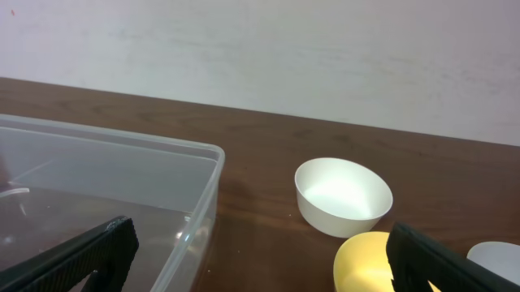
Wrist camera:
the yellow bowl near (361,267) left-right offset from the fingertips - right by 10.8 cm
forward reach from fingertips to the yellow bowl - 12.4 cm
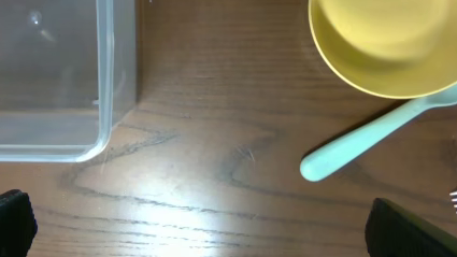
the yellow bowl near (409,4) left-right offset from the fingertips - right by 15.7 cm
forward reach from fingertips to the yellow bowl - 19.0 cm
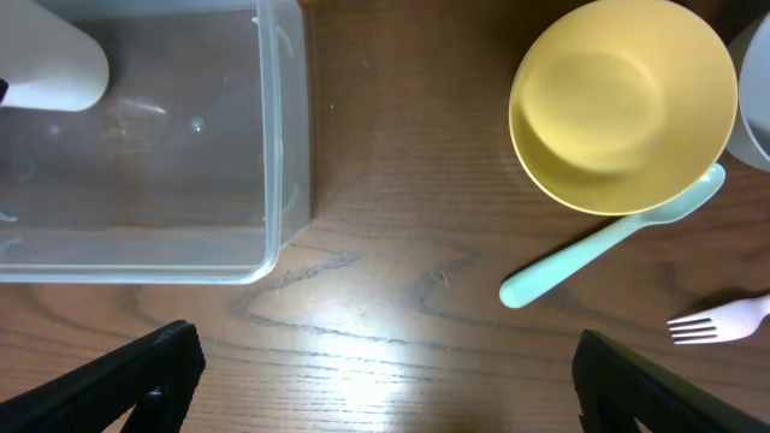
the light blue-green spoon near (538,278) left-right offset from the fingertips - right by 10.8 cm
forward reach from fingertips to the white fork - 13.4 cm
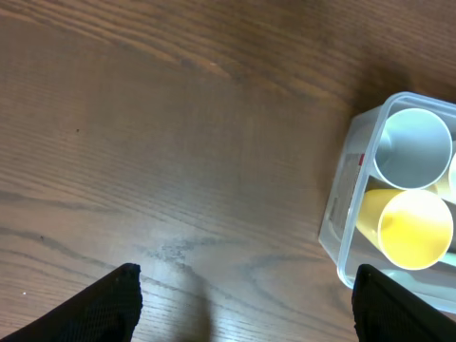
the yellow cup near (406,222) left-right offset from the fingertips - right by 17.2 cm
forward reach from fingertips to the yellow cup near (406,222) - 19.5 cm
